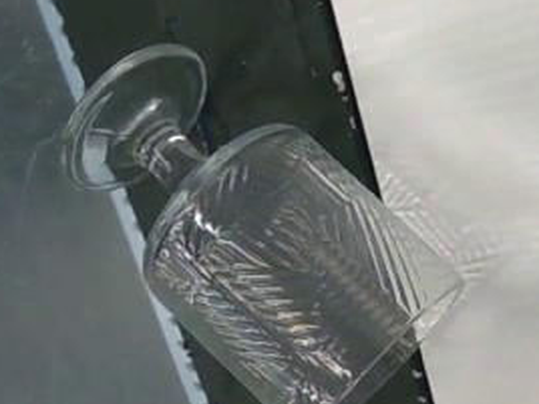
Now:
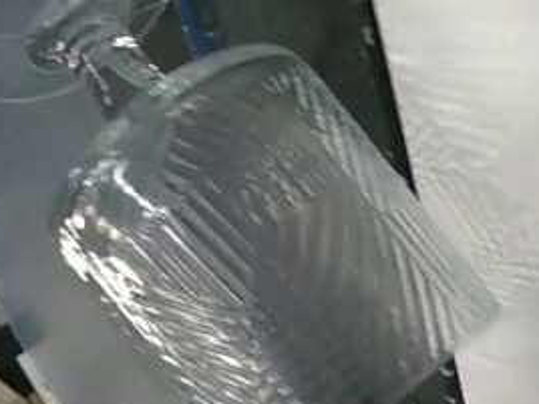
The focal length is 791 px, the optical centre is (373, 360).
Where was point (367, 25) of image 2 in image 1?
[352, 115]
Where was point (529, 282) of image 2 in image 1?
[479, 274]
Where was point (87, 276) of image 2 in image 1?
[174, 282]
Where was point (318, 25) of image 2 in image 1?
[315, 123]
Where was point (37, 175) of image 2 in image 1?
[13, 320]
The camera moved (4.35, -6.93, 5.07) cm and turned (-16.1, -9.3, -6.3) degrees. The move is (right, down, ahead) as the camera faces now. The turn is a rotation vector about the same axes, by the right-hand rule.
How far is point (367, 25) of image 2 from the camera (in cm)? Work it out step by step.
Same point in image 1: (352, 115)
Lens distortion: small
Without the rotation = (352, 115) rotated by (16.1, 9.3, 6.3) degrees = (533, -158)
Shift in y = -158 - 25 = -183 px
Pixels from centre = -158 - 360 = -518 px
Depth = (focal length · move down - pixels from centre · move ahead) / shift = (791 · (-6.93) - (-518) · 5.07) / (-183) = (-5481.63 - (-2626.26)) / (-183) = -2855.37 / (-183) = 15.6 cm
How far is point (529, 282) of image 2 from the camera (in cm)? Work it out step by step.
Same point in image 1: (479, 274)
Lens distortion: small
Without the rotation = (479, 274) rotated by (16.1, 9.3, 6.3) degrees = (651, 49)
Shift in y = 49 - 282 = -233 px
Pixels from centre = 49 - 360 = -311 px
Depth = (focal length · move down - pixels from centre · move ahead) / shift = (791 · (-6.93) - (-311) · 5.07) / (-233) = (-5481.63 - (-1576.77)) / (-233) = -3904.86 / (-233) = 16.8 cm
